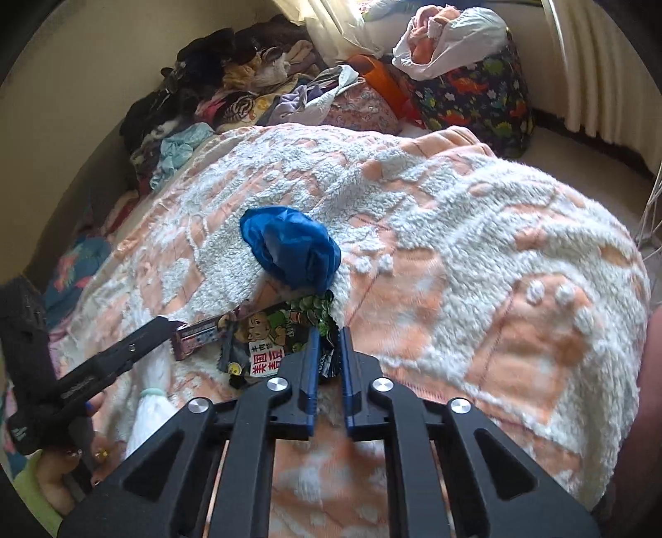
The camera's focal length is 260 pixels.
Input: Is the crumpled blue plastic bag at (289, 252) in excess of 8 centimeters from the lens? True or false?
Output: true
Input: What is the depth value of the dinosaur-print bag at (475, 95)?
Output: The distance from the camera to the dinosaur-print bag at (475, 95) comes out to 59.6 centimeters.
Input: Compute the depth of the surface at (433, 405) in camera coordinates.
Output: The camera depth at the surface at (433, 405) is 7.2 centimeters.
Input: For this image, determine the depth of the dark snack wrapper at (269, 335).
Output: In camera coordinates, the dark snack wrapper at (269, 335) has a depth of 14.2 centimeters.
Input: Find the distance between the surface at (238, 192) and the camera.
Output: The photo places the surface at (238, 192) at a depth of 27.1 centimeters.
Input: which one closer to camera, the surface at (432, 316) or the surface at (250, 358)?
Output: Measured from the camera, the closer of the surface at (432, 316) and the surface at (250, 358) is the surface at (432, 316).
